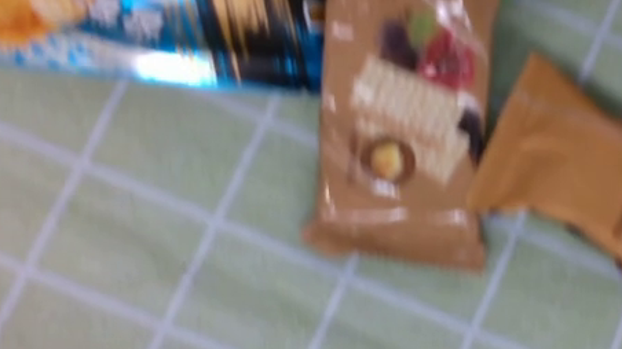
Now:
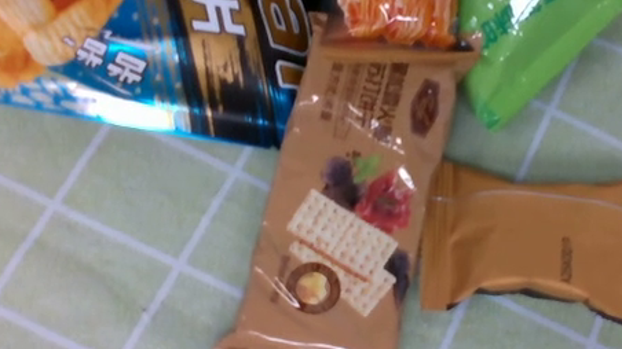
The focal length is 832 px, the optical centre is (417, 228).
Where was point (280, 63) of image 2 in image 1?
[307, 1]
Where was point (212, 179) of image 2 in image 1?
[241, 131]
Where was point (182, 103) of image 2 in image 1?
[205, 51]
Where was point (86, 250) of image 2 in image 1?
[121, 210]
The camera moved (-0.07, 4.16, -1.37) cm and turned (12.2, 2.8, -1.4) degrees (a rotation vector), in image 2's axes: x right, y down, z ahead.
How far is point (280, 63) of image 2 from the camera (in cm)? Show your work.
Match in image 1: (307, 1)
Lens distortion: small
Without the rotation = (307, 1) rotated by (-12.2, -2.8, 1.4) degrees = (273, 180)
Disparity in y = 180 - 63 = 117 px
Pixels from centre = 180 - 228 = -48 px
Depth = (focal length * move down - pixels from centre * move ahead) / disparity = (832 * 4.16 - (-48) * (-1.37)) / 117 = (3461.12 - 65.76) / 117 = 3395.36 / 117 = 29.0 cm
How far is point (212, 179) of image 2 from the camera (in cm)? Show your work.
Match in image 1: (241, 131)
Lens distortion: small
Without the rotation = (241, 131) rotated by (-12.2, -2.8, 1.4) degrees = (199, 304)
Disparity in y = 304 - 179 = 125 px
Pixels from centre = 304 - 228 = 76 px
Depth = (focal length * move down - pixels from centre * move ahead) / disparity = (832 * 4.16 - 76 * (-1.37)) / 125 = (3461.12 - (-104.12)) / 125 = 3565.24 / 125 = 28.5 cm
